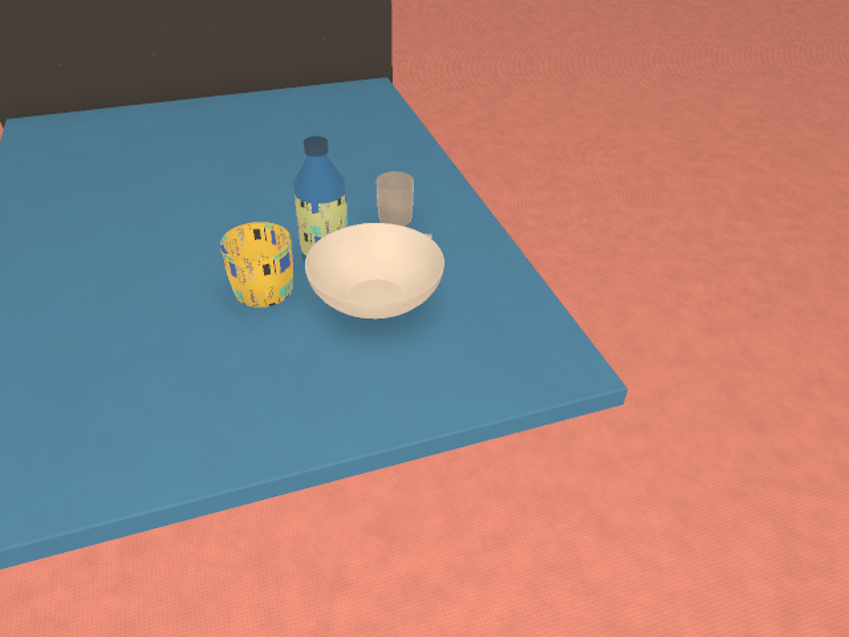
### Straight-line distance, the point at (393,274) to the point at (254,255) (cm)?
18.5

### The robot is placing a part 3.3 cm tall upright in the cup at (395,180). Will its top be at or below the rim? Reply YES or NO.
YES

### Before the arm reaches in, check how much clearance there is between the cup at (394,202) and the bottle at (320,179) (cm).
7.3

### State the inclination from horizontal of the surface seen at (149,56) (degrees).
90

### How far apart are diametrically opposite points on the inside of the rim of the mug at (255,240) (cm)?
7.7

